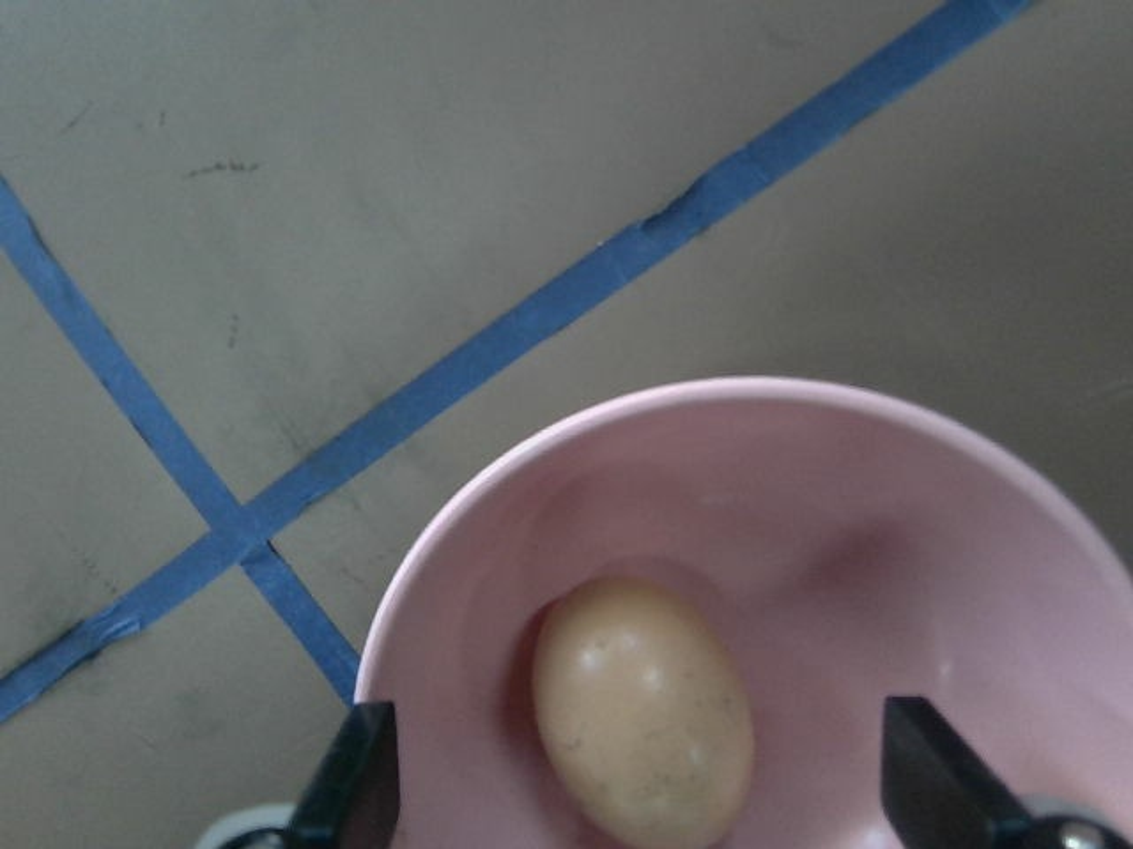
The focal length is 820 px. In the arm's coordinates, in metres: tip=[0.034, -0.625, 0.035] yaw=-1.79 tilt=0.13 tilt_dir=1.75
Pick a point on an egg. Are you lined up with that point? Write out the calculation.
Egg: at (643, 708)
Where the gripper would land: (634, 721)
Offset right in the picture ~ 0.001 m
Offset up in the picture ~ 0.003 m
Picture right, in the arm's axes = (cos(yaw), sin(yaw)) = (cos(-1.79), sin(-1.79)) = (-0.217, -0.976)
Picture up, in the arm's axes = (-sin(yaw), cos(yaw)) = (0.976, -0.217)
Move = offset right * picture right + offset up * picture up = 0.001 * (-0.217, -0.976) + 0.003 * (0.976, -0.217) = (0.003, -0.002) m
New position = tip + move = (0.034, -0.625) + (0.003, -0.002) = (0.037, -0.627) m
Length of the move = sqrt(0.003**2 + (-0.002)**2) = 0.004 m
Lined up (within 0.02 m)? 0.004 < 0.02, so yes
